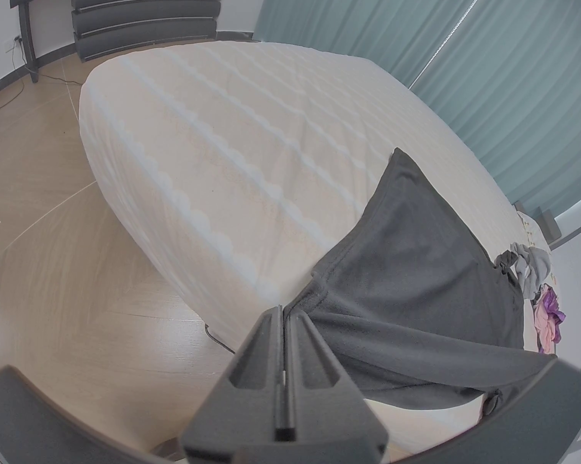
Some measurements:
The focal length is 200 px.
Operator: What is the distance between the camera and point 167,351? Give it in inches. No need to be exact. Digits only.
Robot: 16
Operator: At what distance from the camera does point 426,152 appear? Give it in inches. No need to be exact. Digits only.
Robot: 17
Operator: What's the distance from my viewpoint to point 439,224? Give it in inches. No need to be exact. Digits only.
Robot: 11
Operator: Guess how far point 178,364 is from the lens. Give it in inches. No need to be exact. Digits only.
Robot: 16
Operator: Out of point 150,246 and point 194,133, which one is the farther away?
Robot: point 150,246
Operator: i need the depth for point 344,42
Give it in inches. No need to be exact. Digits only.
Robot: 45
